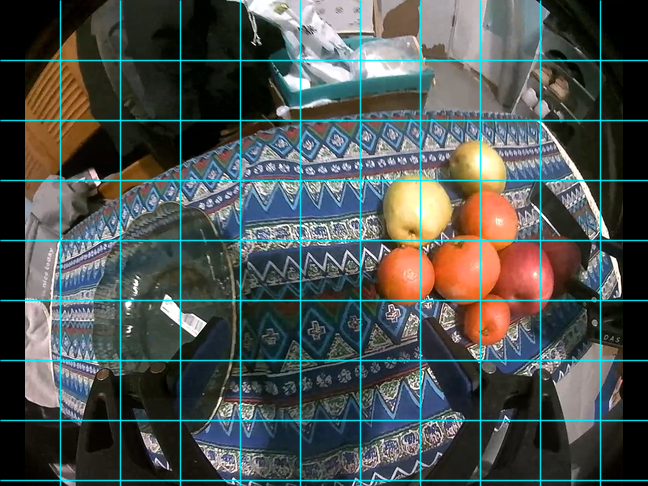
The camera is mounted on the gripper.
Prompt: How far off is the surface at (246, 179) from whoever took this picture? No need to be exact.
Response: approximately 22 centimeters

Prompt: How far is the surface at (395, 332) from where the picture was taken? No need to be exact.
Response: approximately 18 centimeters

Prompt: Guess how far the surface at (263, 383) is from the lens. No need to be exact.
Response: approximately 17 centimeters

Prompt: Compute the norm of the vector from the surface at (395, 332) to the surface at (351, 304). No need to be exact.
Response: approximately 5 centimeters

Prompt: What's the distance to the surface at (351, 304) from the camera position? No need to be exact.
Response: approximately 19 centimeters

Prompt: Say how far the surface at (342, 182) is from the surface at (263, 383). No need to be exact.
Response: approximately 21 centimeters

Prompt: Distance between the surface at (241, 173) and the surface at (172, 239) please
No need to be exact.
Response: approximately 11 centimeters

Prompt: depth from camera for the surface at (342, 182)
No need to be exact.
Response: approximately 24 centimeters

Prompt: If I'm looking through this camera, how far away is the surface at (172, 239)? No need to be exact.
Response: approximately 22 centimeters

